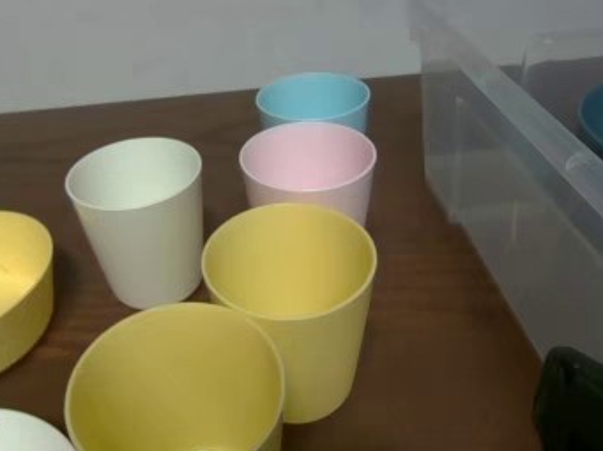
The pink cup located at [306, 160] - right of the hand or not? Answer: yep
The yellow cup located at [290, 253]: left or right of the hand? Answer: right
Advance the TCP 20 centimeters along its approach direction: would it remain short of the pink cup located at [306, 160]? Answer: yep
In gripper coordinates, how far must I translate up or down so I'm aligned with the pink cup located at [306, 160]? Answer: down 7.5 centimeters
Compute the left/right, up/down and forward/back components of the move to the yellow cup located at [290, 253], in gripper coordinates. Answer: right 2.1 centimeters; down 9.1 centimeters; forward 17.6 centimeters
